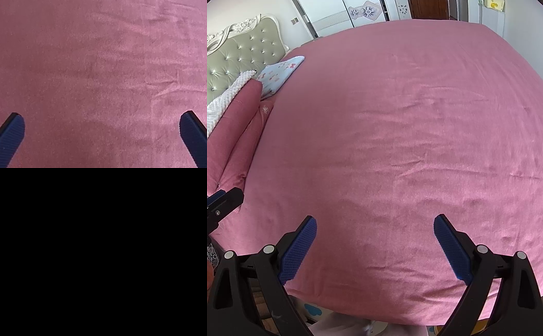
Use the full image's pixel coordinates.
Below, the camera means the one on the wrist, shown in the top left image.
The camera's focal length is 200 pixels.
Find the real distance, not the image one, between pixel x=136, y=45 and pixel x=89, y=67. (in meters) 0.140 meters
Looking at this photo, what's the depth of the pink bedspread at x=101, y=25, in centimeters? 49.6 centimeters
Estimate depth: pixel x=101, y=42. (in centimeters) 47.4 centimeters
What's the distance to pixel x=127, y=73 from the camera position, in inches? 17.7 inches
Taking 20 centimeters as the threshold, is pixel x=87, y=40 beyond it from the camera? Yes
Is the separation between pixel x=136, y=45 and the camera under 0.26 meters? No
